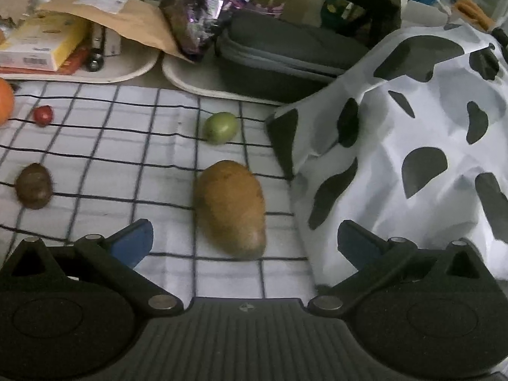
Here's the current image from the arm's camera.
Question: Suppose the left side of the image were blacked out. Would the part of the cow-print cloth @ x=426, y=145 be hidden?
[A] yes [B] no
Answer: B

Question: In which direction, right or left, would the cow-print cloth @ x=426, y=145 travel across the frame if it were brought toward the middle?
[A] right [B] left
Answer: B

